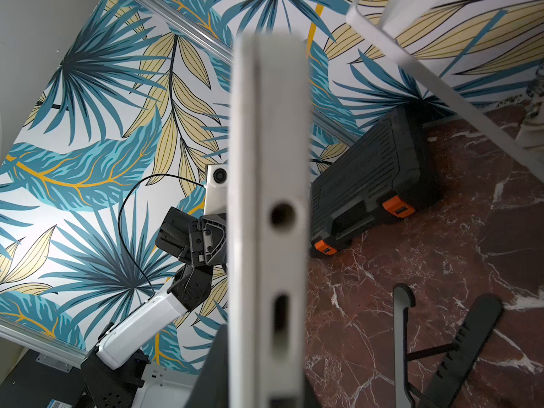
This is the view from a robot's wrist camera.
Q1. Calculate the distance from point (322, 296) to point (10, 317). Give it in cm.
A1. 93.0 cm.

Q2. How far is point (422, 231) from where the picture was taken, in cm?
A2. 50.0 cm.

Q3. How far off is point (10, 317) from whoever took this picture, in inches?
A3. 25.9 in.

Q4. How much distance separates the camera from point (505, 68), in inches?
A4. 17.8 in.

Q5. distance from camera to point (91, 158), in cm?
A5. 68.2 cm.

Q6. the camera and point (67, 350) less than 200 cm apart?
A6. Yes.

